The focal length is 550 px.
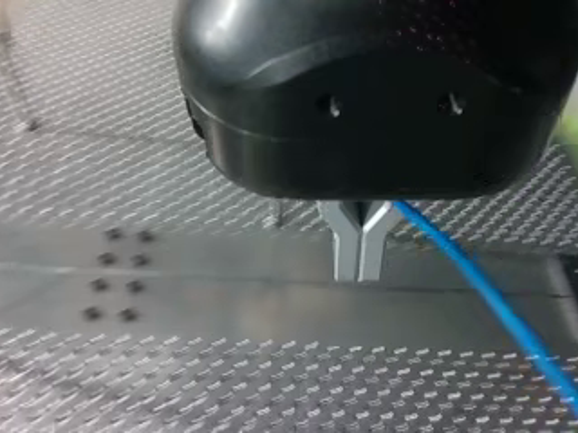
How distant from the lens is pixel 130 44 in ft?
2.53

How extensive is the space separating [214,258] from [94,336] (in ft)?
0.42

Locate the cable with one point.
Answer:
(504, 316)

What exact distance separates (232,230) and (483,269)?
0.26 metres

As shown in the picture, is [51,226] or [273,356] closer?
[273,356]

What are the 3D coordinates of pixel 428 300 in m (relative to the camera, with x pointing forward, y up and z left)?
(0.517, -0.080, -0.134)

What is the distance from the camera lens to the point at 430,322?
502mm

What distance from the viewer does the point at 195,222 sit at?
563mm

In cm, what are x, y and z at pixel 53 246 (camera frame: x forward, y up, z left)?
(53.1, -2.8, 22.3)

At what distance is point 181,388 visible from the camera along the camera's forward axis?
44.4 cm

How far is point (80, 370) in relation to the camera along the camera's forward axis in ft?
1.47

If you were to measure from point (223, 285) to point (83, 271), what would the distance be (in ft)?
0.42

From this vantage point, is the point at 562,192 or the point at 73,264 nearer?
the point at 73,264

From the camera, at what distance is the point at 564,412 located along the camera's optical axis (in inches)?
17.73

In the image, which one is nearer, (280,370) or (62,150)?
(280,370)

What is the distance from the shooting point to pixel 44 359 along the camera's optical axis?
1.487 ft

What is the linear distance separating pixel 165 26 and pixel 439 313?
22.53 inches

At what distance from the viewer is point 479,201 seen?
24.29 inches
